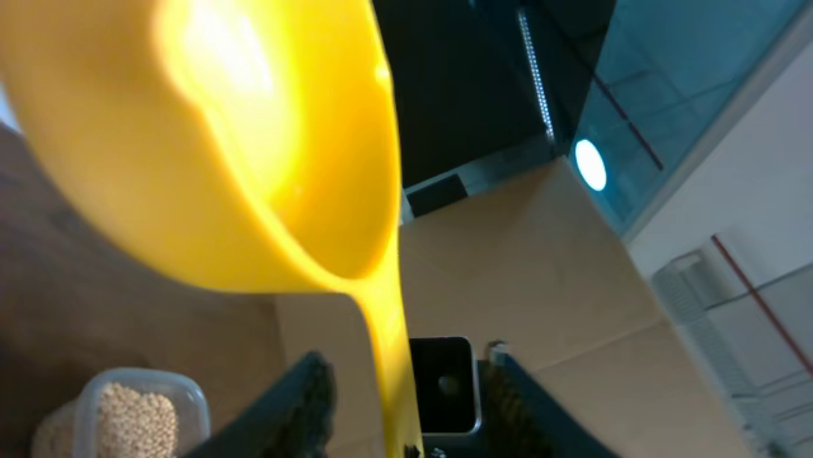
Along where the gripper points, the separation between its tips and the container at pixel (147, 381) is 23.5 cm.
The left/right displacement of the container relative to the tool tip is 26.7 cm to the left.
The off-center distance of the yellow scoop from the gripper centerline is 2.1 cm to the left.
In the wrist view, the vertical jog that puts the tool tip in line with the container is 25.0 cm down.
